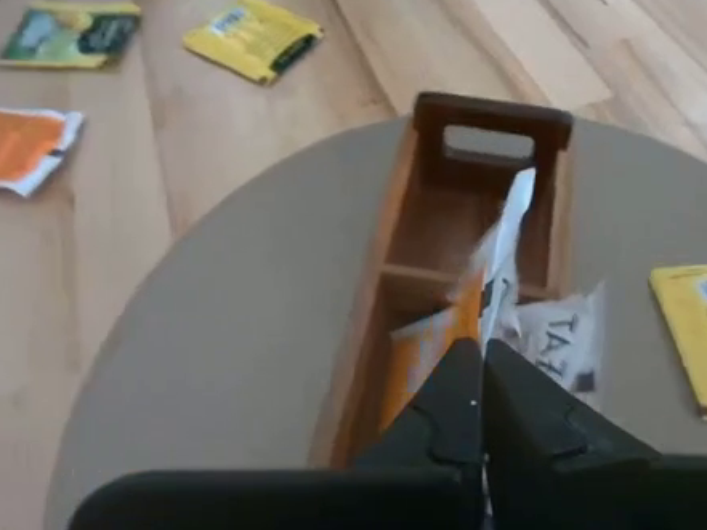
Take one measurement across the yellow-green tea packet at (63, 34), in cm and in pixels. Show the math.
Real size ≈ 7.9 cm
Edges: (12, 34), (131, 36)
Size in pixels = √((131 − 12)² + (36 − 34)²) = 119 px
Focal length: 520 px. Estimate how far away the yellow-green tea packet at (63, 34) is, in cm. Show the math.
Depth = focal length × real size / size in pixels = 520 × 7.9 / 119 = 34.5 cm
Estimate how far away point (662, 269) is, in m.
0.252
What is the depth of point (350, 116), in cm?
31.3
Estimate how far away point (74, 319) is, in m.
0.238
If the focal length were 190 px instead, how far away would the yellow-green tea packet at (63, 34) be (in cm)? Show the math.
Depth = focal length × real size / size in pixels = 190 × 7.9 / 119 = 12.6 cm
